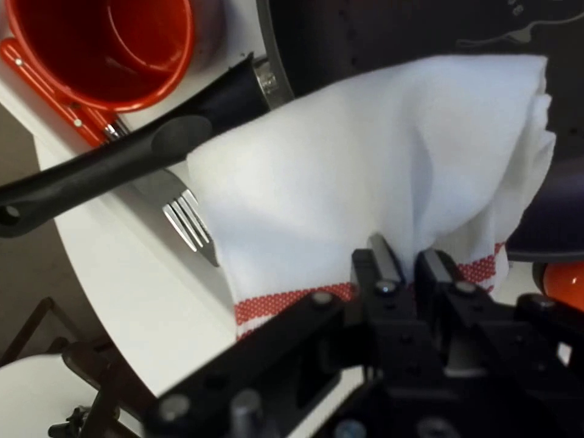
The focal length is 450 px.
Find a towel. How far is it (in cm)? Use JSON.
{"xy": [339, 177], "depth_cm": 16.5}
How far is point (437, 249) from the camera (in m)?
0.159
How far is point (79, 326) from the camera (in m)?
1.382
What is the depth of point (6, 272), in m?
1.319
